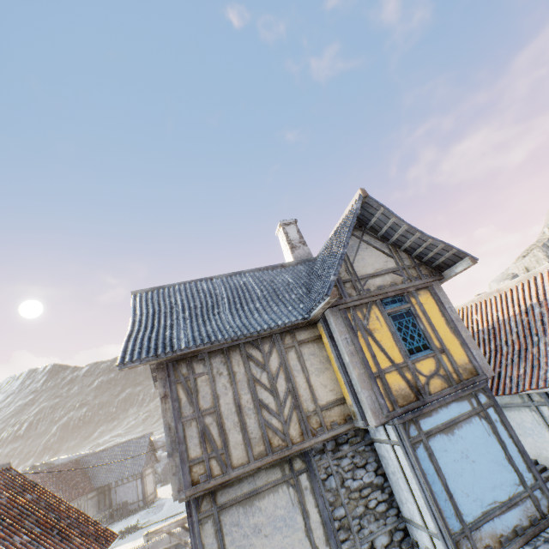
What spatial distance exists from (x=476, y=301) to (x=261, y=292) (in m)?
8.81

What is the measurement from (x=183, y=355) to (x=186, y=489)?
2.84 meters

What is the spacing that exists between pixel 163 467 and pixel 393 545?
133ft

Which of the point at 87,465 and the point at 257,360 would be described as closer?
the point at 257,360

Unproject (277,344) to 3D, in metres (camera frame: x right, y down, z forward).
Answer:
(0.08, 1.97, 7.74)

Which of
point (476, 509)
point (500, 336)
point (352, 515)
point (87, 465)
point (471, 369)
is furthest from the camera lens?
point (87, 465)

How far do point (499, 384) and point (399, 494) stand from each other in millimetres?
4781

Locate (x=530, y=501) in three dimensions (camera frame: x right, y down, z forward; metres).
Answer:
(5.84, 5.17, 6.26)

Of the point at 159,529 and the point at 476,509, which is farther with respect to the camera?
the point at 159,529

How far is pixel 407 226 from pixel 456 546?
7482mm

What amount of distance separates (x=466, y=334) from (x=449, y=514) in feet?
14.6

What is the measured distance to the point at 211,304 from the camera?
351 inches

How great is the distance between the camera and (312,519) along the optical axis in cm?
659

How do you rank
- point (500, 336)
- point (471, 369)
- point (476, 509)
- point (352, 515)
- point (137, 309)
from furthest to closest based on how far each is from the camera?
point (500, 336) > point (137, 309) > point (471, 369) > point (352, 515) > point (476, 509)

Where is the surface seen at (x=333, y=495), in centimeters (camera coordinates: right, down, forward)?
(148, 554, 689)

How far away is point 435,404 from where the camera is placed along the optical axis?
268 inches

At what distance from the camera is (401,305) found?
8.08 m

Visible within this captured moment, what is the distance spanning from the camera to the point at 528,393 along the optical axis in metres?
8.12

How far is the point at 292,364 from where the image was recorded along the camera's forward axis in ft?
25.0

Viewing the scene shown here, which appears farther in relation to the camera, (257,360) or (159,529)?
(159,529)

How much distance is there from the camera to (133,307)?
8.80 metres

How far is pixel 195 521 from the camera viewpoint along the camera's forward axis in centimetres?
614

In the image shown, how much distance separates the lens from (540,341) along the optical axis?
8.15 meters
